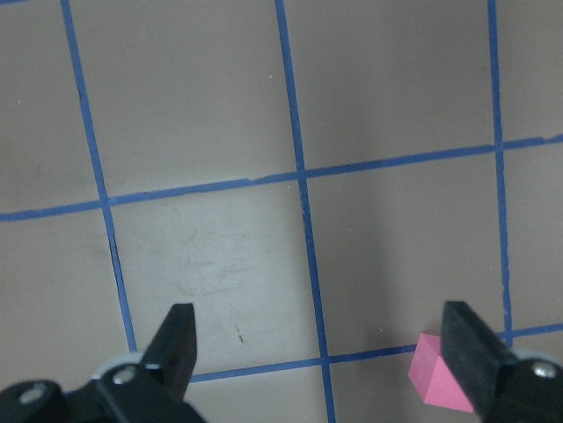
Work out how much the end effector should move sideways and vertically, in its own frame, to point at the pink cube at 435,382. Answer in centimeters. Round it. Right 15 centimeters, then down 21 centimeters
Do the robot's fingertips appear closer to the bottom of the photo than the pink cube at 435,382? No
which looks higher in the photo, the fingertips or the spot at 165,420 The fingertips
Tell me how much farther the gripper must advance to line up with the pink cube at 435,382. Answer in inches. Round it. 11 inches
